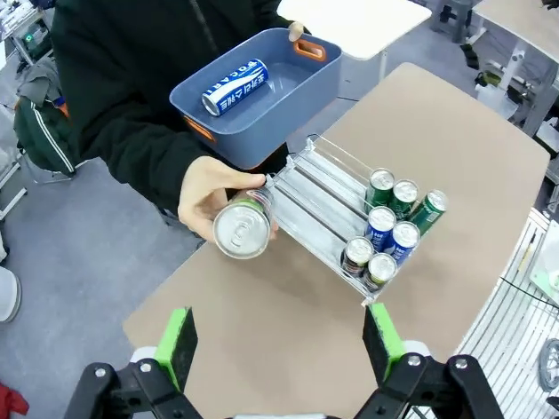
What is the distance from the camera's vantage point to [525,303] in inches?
27.23

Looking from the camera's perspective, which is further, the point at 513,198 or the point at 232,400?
the point at 513,198

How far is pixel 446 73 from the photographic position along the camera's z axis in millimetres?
2192

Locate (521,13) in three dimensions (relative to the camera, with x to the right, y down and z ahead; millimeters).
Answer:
(1343, -1095, 1149)

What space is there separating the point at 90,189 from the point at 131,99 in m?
1.84

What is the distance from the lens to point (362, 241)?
581 mm

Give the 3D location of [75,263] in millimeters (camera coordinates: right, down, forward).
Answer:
(-1310, 344, 1747)

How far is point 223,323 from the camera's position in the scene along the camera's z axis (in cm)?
65.9

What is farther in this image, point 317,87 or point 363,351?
point 363,351

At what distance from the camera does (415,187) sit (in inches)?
23.57

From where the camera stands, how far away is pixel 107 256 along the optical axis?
68.89 inches

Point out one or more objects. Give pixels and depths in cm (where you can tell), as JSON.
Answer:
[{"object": "held can", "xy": [242, 229]}, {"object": "blue can", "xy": [235, 88], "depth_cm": 55.5}, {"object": "bin", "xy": [253, 139], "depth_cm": 46.1}]

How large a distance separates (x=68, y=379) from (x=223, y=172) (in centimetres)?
187.7

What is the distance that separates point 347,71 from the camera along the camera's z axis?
2231mm

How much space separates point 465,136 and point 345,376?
0.73 meters

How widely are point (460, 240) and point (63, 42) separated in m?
0.94

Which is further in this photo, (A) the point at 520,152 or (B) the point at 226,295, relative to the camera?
(A) the point at 520,152

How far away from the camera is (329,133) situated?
0.86 meters
